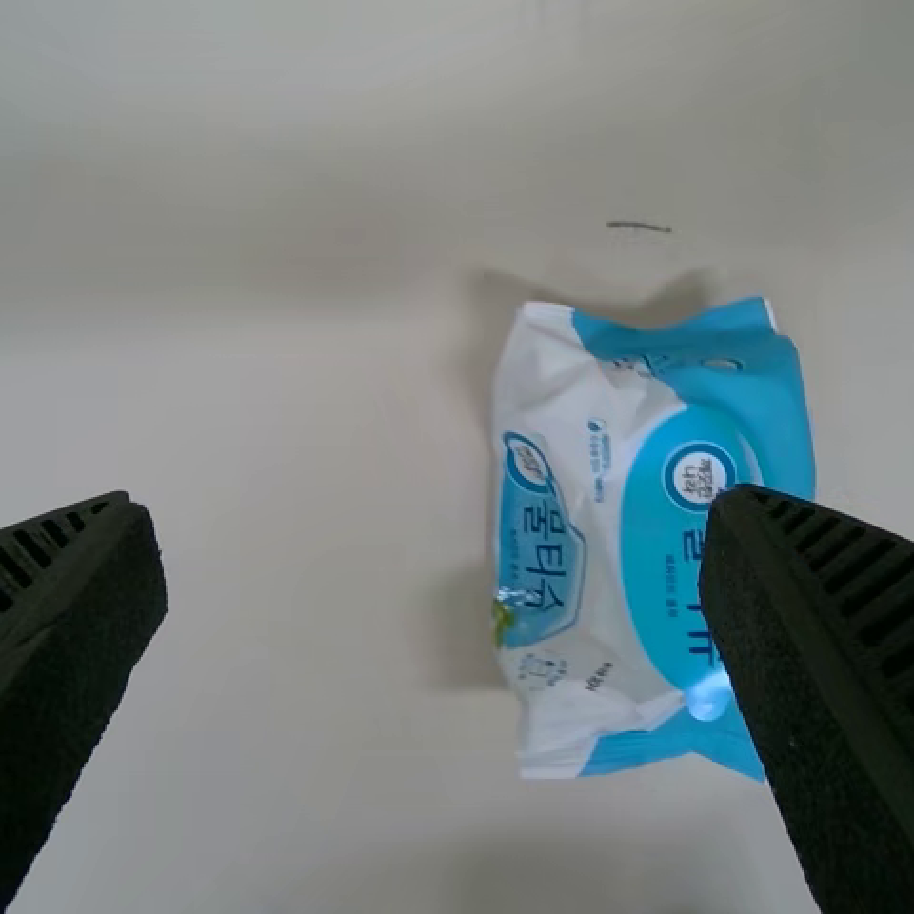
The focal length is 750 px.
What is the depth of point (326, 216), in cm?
23.1
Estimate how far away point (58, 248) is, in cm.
21.6
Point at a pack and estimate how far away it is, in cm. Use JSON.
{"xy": [636, 551], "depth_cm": 19.9}
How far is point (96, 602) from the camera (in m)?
0.095
